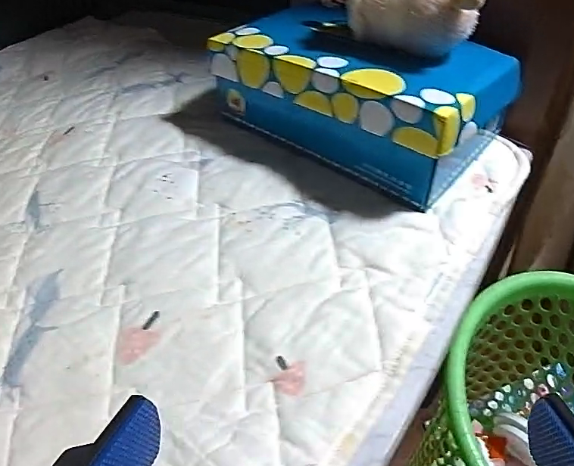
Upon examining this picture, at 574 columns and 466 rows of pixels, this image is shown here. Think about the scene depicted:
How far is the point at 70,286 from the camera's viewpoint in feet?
0.95

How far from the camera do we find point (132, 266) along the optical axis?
0.30 m

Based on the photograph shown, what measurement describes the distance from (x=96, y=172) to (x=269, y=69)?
0.17m

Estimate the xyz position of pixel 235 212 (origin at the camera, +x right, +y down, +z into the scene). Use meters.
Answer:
(-0.038, -0.015, 0.337)

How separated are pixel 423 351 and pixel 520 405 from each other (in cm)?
31.0

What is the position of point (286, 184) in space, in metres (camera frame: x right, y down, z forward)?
(-0.001, -0.037, 0.358)

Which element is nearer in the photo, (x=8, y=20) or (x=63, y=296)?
(x=63, y=296)

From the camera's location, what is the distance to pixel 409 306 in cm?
27.3

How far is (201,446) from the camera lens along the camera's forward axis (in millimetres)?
212

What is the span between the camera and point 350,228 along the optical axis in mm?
320

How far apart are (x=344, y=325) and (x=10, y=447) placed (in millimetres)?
209

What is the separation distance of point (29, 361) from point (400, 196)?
0.28m

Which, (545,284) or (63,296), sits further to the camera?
(545,284)

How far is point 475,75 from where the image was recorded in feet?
1.03

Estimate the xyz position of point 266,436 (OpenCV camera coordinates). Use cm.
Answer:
(-1.2, 10.1, 21.6)

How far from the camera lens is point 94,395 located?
9.19 inches

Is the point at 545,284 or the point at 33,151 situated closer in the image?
the point at 545,284

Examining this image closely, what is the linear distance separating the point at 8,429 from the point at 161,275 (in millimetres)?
139

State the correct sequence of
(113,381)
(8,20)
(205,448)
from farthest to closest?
(8,20) → (113,381) → (205,448)

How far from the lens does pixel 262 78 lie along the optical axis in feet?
1.15

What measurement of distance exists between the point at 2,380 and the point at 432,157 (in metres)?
0.30

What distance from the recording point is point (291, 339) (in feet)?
0.85

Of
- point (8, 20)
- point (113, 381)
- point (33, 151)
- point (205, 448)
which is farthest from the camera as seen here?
point (8, 20)
